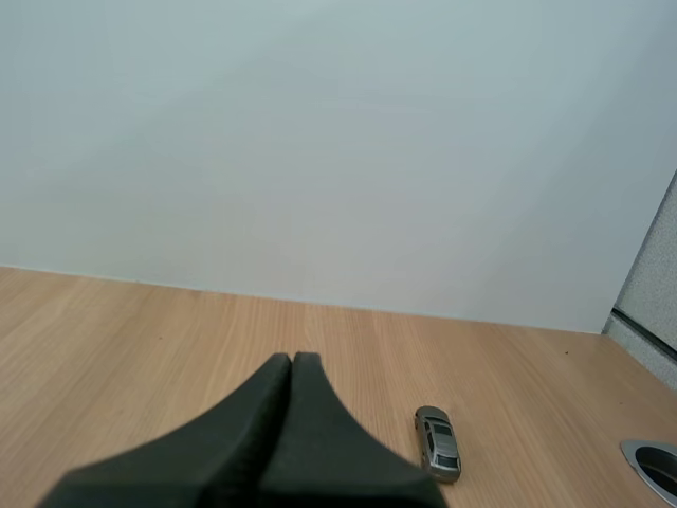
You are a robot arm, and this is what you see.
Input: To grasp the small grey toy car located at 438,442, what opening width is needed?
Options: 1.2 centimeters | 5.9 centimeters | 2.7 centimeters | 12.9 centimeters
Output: 2.7 centimeters
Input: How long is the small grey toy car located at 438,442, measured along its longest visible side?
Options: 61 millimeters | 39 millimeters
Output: 61 millimeters
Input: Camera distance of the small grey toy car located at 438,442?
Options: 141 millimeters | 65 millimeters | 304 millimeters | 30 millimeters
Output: 304 millimeters
